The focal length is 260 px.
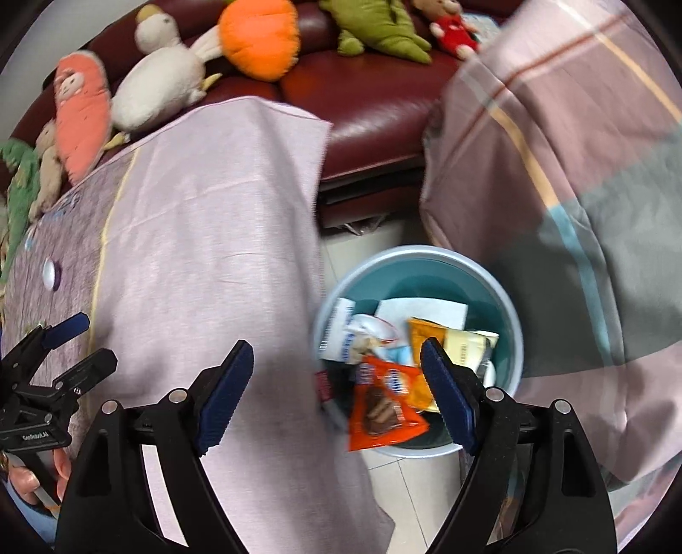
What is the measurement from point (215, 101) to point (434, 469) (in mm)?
1104

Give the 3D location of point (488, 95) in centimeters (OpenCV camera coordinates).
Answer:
(17.0, -20.2, 20.7)

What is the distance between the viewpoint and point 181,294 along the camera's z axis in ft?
0.73

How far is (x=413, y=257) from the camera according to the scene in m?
0.30

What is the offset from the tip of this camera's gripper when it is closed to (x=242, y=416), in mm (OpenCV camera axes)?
(-76, 75, 46)

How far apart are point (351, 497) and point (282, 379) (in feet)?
0.52

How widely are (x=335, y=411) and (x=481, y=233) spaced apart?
10.66 inches

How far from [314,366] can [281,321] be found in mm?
61

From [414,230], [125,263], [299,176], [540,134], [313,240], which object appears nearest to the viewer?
[540,134]

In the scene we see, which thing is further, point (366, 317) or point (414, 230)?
point (414, 230)

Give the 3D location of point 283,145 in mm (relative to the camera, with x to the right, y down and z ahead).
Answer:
(-90, -213, 391)

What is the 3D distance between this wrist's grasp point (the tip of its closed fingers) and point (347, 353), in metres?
0.14

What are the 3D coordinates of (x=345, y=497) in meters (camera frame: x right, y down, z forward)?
(0.008, 0.219, 0.189)

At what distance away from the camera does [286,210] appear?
30.0 cm

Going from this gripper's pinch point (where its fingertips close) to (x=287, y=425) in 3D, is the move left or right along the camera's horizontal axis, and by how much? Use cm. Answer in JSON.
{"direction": "left", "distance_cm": 3.9}

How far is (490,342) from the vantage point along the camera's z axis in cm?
24.3

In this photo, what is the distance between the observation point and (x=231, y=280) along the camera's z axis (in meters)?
0.22

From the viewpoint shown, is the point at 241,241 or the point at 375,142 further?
the point at 375,142

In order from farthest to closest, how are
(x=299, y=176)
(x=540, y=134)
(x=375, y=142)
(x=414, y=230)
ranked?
(x=414, y=230), (x=375, y=142), (x=299, y=176), (x=540, y=134)

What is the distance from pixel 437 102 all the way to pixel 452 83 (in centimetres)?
12.7

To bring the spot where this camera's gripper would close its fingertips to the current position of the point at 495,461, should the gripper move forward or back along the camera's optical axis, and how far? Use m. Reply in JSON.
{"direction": "back", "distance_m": 0.086}

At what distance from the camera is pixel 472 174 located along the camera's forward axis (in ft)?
0.90

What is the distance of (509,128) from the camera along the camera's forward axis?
0.20m

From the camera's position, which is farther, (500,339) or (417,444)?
(500,339)

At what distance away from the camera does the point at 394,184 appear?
575 millimetres

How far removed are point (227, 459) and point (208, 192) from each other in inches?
10.97

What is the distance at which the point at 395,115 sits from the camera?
43.7cm
